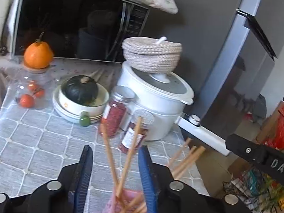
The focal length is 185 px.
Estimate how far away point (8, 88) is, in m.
0.531
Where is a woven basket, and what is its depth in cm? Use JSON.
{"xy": [151, 54], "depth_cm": 46.8}
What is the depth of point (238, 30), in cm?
50.1
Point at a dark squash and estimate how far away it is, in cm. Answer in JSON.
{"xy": [83, 89], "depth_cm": 51.3}
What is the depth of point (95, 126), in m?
0.545
